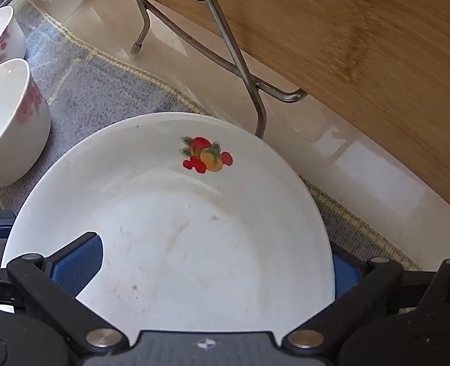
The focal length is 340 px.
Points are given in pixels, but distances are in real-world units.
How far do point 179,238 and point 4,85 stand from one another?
19.6 centimetres

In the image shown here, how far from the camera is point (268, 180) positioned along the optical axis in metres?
0.14

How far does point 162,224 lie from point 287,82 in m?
0.11

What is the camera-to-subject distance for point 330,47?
0.361ft

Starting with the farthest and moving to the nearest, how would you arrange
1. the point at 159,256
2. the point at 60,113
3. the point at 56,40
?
the point at 56,40 → the point at 60,113 → the point at 159,256

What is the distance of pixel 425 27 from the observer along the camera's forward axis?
0.08 metres

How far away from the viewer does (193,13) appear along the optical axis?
165 millimetres

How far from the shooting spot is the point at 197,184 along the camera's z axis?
0.18m

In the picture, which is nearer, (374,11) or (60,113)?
(374,11)

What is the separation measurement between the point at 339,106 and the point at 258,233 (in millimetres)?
70

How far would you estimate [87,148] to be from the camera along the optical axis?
18.4 cm

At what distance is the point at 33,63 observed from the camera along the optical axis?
0.30m

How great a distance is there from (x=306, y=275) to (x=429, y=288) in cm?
5.3

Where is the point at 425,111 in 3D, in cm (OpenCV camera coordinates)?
(6.3, -2.1, 9.2)

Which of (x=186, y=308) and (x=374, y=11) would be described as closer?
(x=374, y=11)

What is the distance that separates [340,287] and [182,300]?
0.276 ft

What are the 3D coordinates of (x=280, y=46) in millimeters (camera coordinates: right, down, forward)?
(23, -55, 130)

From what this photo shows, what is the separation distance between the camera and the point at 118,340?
0.183ft

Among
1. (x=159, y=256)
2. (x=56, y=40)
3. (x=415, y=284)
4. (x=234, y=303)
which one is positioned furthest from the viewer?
(x=56, y=40)

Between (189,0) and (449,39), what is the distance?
13.0cm

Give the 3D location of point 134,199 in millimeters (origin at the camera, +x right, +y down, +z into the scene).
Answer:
(-51, 10, 191)

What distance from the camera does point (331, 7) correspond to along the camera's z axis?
99mm

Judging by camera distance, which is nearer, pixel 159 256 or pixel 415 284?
pixel 415 284
